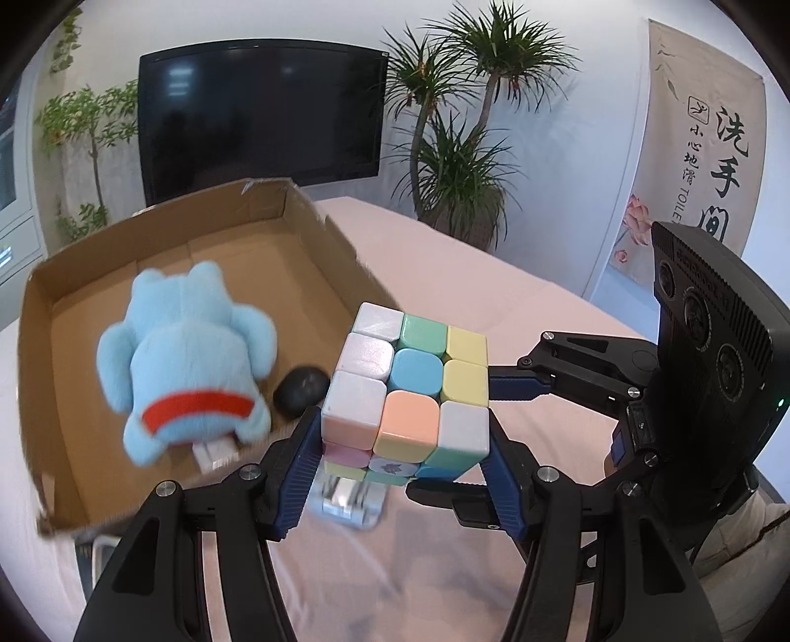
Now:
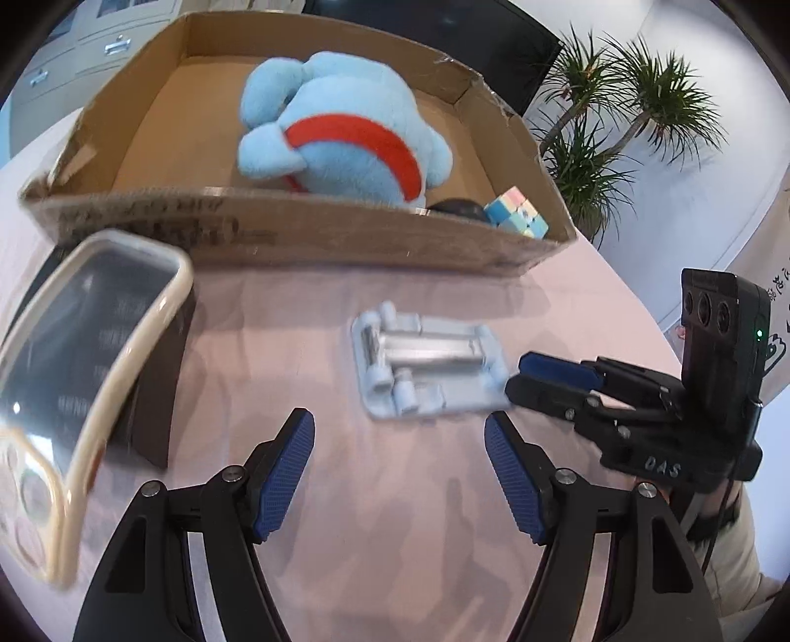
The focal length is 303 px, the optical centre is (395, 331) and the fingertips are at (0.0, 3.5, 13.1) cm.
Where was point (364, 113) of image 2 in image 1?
[173, 388]
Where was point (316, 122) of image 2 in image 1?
[153, 413]
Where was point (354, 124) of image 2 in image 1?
[172, 402]
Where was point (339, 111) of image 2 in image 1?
[158, 396]
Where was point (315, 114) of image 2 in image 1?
[148, 405]
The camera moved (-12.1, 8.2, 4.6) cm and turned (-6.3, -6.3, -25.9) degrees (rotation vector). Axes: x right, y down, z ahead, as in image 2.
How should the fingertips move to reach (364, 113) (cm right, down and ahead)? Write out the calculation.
Same point in image 1: (173, 388)
Lens distortion: too large to triangulate
Depth by eye ≈ 14.9 cm
Right of the camera ≈ -1.9 cm
Down from the camera ≈ -13.3 cm
Offset = (right, down, depth) - fingertips = (-1.9, -13.3, 14.9) - (0.0, 3.5, 13.1) = (-1.9, -16.8, 1.8) cm
Would closing now pinch that exact spot? no
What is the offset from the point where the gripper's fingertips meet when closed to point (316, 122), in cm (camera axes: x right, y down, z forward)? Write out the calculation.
Same point in image 1: (153, 413)
Lens distortion: too large to triangulate
Depth by eye ≈ 14.1 cm
Right of the camera ≈ -4.6 cm
Down from the camera ≈ -12.1 cm
Offset = (right, down, depth) - fingertips = (-4.6, -12.1, 14.1) - (0.0, 3.5, 13.1) = (-4.6, -15.6, 1.0) cm
Would closing now pinch that exact spot? no
